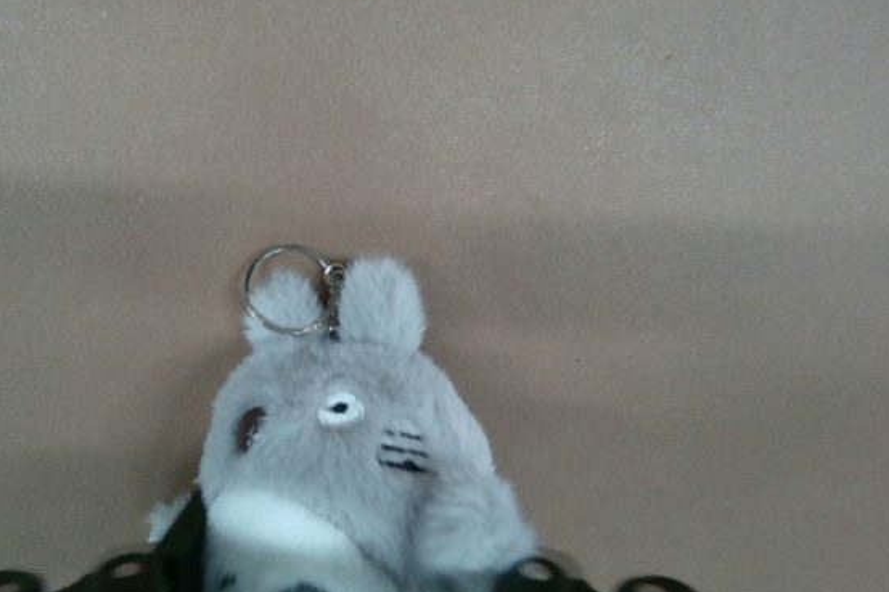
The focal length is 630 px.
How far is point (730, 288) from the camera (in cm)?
17.6
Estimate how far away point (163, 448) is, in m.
0.166
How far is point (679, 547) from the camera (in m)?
0.193
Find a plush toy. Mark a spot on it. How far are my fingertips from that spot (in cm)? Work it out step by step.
Where the fingertips would meet: at (346, 533), depth ≈ 16.4 cm
Plush toy: at (368, 523), depth ≈ 11.5 cm
Forward = object depth − fingertip depth = 11.5 − 16.4 = -4.9 cm
Right of the fingertips ≈ 0.7 cm
Down from the fingertips ≈ -2.1 cm
Distance = √(forward² + right² + down²) = √((-4.9)² + 0.7² + (-2.1)²) = 5.4 cm
